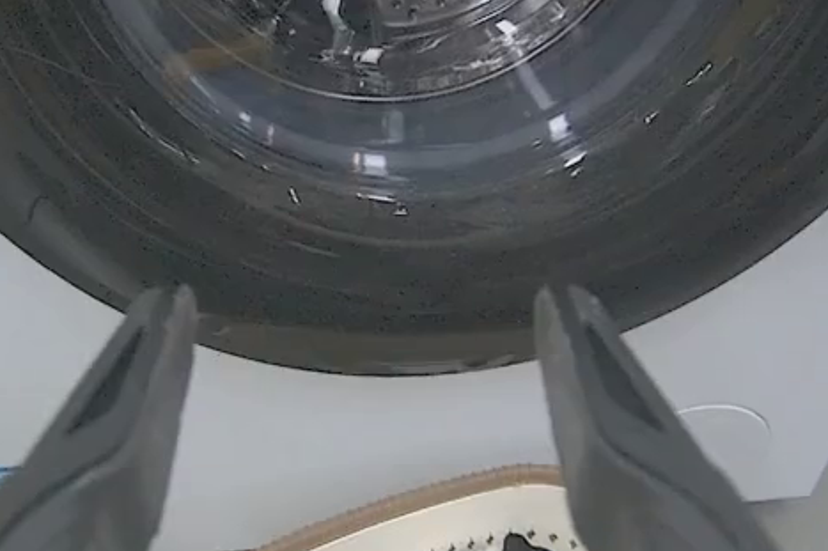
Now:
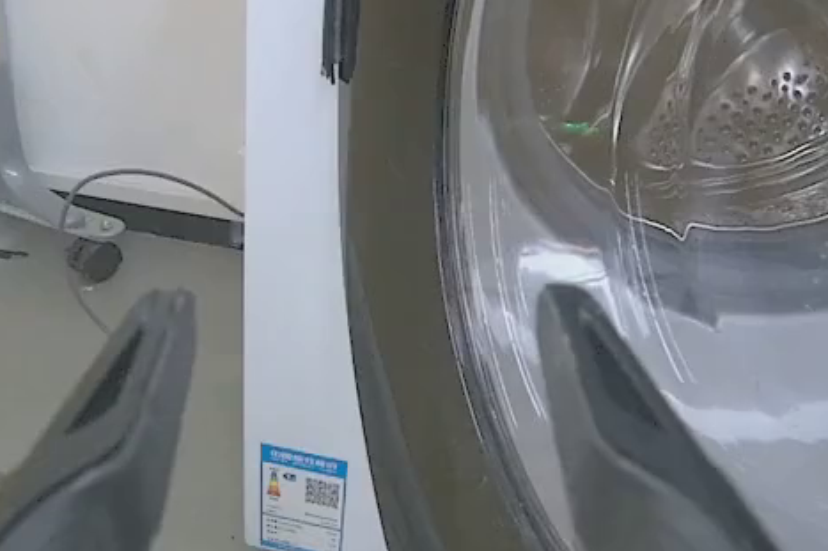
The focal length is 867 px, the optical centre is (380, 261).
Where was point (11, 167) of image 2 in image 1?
out of view
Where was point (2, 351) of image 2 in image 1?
out of view
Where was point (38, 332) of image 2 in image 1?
out of view
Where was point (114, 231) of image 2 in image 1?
out of view
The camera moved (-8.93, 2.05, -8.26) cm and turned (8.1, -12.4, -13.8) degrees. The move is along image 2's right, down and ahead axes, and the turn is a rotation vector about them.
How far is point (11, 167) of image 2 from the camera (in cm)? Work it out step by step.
Match in image 1: out of view, so can't triangulate
Estimated depth: about 117.1 cm
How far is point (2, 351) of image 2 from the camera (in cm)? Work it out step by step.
Match in image 1: out of view, so can't triangulate
Estimated depth: about 98.8 cm
